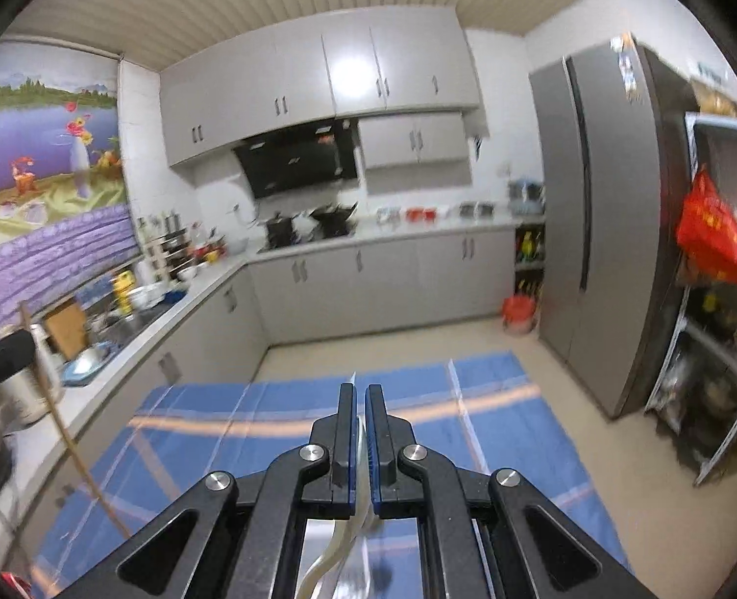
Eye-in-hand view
**Question:** Pixel (389, 287): less than 5 ft from camera? Answer in JSON.
**Answer:** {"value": false}

**Question:** Pixel (263, 185): less than 4 ft from camera? Answer in JSON.
**Answer:** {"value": false}

**Question:** Pixel (249, 413): less than 3.2 ft from camera? Answer in JSON.
**Answer:** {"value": true}

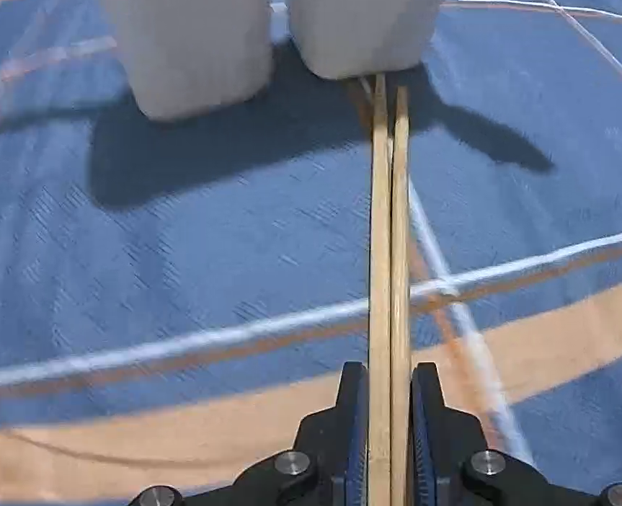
**Question:** Pixel (365, 138): less than 1 ft from camera? Answer in JSON.
**Answer:** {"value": true}

**Question:** Pixel (184, 229): less than 0.7 ft from camera? Answer in JSON.
**Answer:** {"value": true}

**Question:** Pixel (442, 456): less than 0.1 ft from camera? Answer in JSON.
**Answer:** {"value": false}

